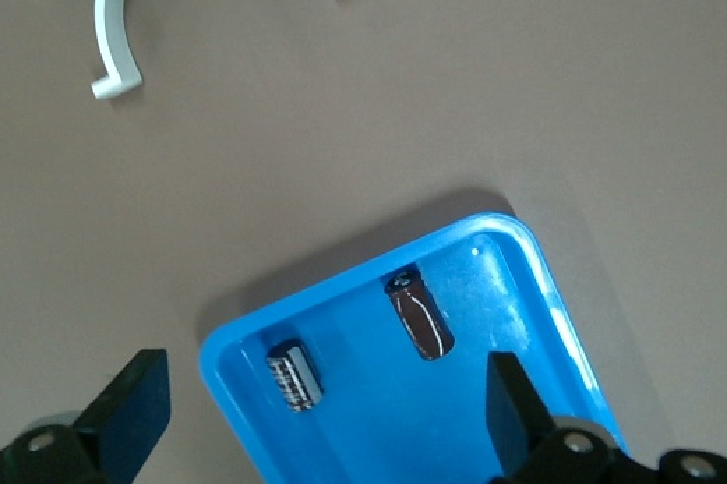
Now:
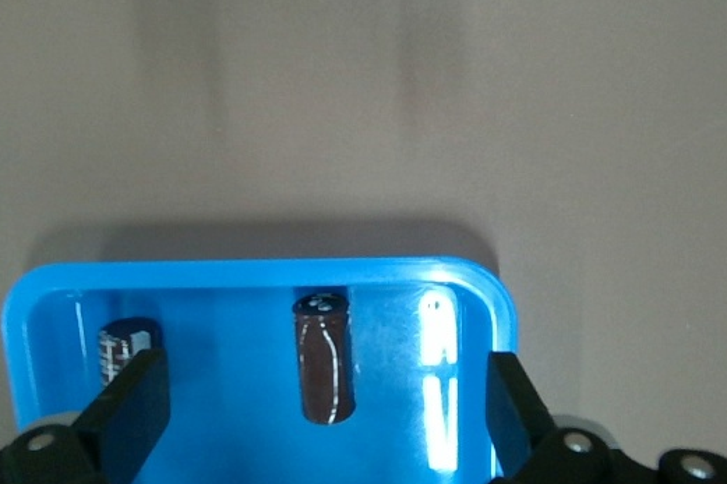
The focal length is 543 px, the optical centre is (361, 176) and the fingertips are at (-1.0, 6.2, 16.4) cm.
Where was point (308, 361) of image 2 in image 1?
[410, 321]
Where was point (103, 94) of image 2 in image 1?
[200, 204]
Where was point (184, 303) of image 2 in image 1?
[311, 318]
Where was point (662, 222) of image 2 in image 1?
[609, 129]
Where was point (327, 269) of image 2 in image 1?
[396, 256]
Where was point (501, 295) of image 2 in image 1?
[517, 226]
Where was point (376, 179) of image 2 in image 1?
[402, 183]
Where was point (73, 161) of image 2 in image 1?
[198, 257]
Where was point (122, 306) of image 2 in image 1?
[271, 338]
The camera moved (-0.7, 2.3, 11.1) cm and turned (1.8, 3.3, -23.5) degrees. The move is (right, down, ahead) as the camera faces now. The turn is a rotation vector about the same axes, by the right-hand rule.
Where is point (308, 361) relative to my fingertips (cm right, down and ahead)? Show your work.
Match in image 1: (410, 321)
Lens distortion: small
Corrected for the turn = (410, 321) rotated by (-1.8, -3.3, 23.5) degrees = (314, 340)
Disparity in y = 340 - 361 = -21 px
Pixels from centre = 340 - 176 = 164 px
Depth = (focal length * move down - pixels from centre * move ahead) / disparity = (543 * 2.3 - 164 * 11.1) / (-21) = (1248.9 - 1820.4) / (-21) = -571.5 / (-21) = 27.2 cm
Right of the camera = (x - centre x) * depth / focal length = (308 - 361) * 27.2 / 543 = -2.7 cm
Down from the camera = (y - centre y) * depth / focal length = (361 - 176) * 27.2 / 543 = 9.3 cm
Offset = (right, down, depth) - fingertips = (-2.7, 9.3, 27.2) - (-1.0, 6.2, 16.4) = (-1.7, 3.1, 10.8) cm
Would the fingertips close on that exact spot? no
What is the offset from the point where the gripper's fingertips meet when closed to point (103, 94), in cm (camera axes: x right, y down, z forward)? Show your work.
Match in image 1: (200, 204)
Lens distortion: small
Corrected for the turn = (200, 204) rotated by (-1.8, -3.3, 23.5) degrees = (165, 147)
Disparity in x = 165 - 103 = 62 px
Pixels from centre = 165 - 361 = -196 px
Depth = (focal length * move right - pixels from centre * move ahead) / disparity = (543 * (-0.7) - (-196) * 11.1) / 62 = (-380.1 - (-2175.6)) / 62 = 1795.5 / 62 = 29.0 cm
Right of the camera = (x - centre x) * depth / focal length = (103 - 361) * 29.0 / 543 = -13.8 cm
Down from the camera = (y - centre y) * depth / focal length = (94 - 176) * 29.0 / 543 = -4.4 cm
Offset = (right, down, depth) - fingertips = (-13.8, -4.4, 29.0) - (-1.0, 6.2, 16.4) = (-12.8, -10.6, 12.6) cm
Would the fingertips close on that exact spot? no
